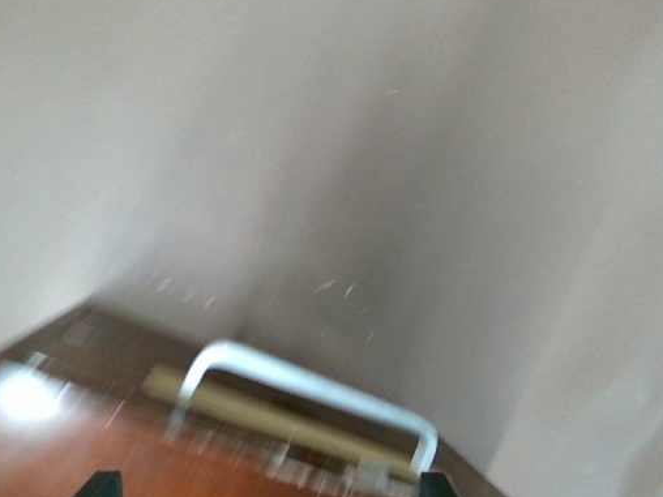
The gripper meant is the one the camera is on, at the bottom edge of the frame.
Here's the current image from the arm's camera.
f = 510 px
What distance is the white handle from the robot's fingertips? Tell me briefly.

Looks like 15.8 cm.

